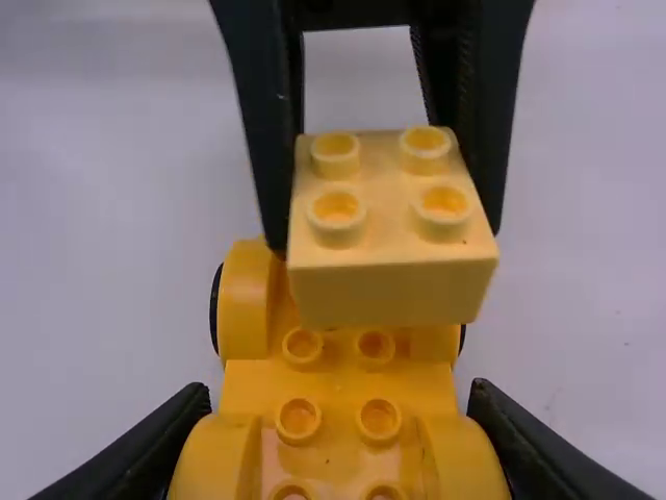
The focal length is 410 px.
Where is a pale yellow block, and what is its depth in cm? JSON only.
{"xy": [389, 223], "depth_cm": 6.6}
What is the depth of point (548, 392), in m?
0.110
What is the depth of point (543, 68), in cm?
24.2
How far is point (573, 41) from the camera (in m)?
0.271
